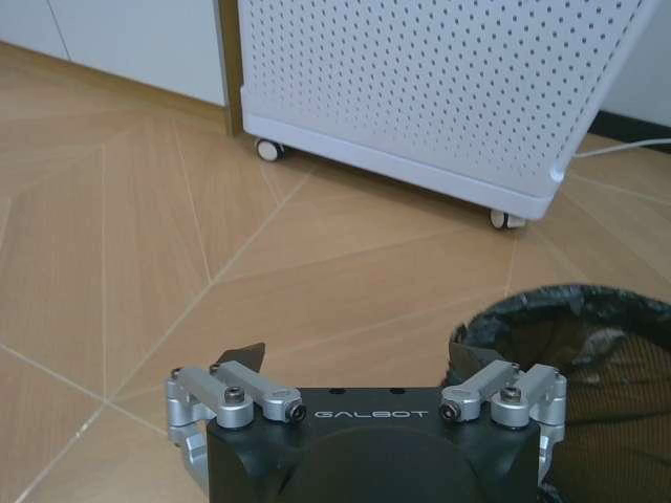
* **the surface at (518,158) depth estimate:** 61.3 centimeters
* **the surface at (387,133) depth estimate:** 67.1 centimeters
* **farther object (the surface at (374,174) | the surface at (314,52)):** The surface at (374,174)
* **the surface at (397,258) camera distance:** 66.9 centimeters
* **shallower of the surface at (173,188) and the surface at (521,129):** The surface at (521,129)
